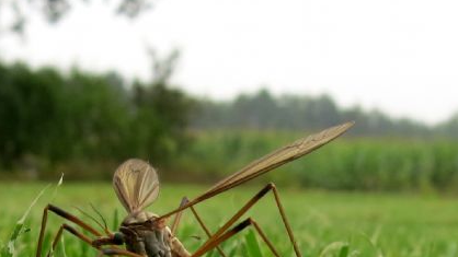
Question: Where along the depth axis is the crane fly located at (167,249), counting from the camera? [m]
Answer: around 0.089 m

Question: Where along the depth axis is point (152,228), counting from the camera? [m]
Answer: around 0.090 m

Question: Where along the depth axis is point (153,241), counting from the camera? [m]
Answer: around 0.089 m

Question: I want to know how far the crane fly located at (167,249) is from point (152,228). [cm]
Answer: around 0.3 cm

